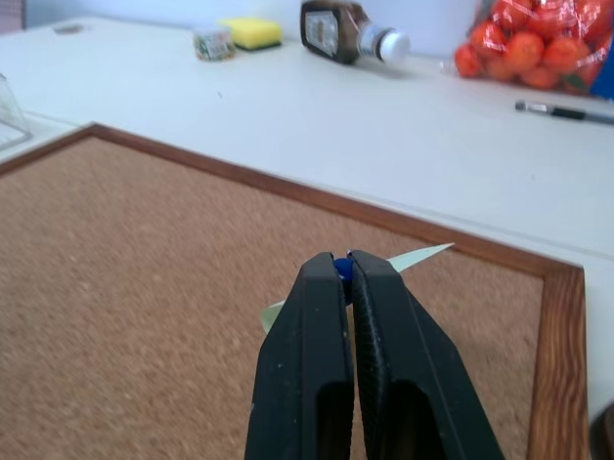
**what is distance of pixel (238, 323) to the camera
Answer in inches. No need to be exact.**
7 in

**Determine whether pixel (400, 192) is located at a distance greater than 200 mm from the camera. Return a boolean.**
true

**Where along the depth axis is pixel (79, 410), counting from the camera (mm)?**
142 mm

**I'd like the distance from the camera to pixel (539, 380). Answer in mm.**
152 mm

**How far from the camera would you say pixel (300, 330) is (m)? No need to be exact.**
0.07 m

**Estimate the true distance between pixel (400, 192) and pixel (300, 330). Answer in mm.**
227 mm

